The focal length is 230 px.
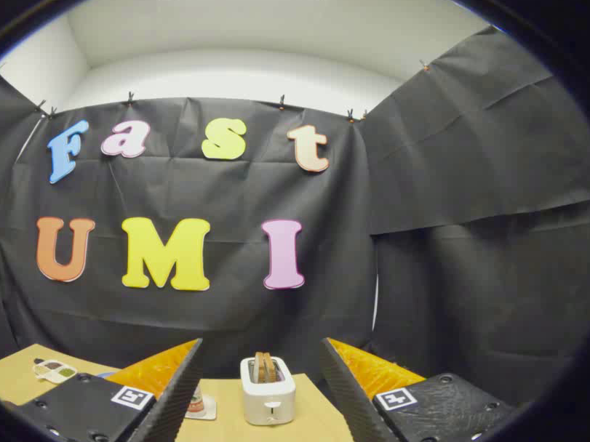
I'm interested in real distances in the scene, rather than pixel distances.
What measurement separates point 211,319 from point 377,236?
2.548ft

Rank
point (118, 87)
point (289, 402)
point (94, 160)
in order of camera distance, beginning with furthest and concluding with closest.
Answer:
1. point (118, 87)
2. point (94, 160)
3. point (289, 402)

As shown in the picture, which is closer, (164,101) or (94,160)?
(94,160)

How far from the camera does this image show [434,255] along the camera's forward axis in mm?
642

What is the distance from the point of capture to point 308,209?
38.64 inches

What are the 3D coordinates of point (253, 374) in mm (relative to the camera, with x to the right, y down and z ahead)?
(-90, 433, 451)

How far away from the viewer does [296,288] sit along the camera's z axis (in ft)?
2.927

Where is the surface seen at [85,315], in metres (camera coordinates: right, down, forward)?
(-0.812, 0.411, 0.559)

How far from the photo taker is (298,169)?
1062 mm

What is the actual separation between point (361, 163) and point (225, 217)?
711 mm

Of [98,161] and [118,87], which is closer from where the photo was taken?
[98,161]

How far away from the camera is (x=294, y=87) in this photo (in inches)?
48.62

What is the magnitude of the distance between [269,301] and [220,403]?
0.482m

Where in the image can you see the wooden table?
(246, 440)

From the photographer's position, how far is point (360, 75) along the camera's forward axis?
1373 mm

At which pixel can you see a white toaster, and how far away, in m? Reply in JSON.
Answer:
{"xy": [268, 391], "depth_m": 0.369}

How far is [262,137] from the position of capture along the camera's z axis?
1065 mm

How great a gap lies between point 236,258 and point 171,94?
107.8 cm

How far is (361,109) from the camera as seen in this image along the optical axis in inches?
51.08
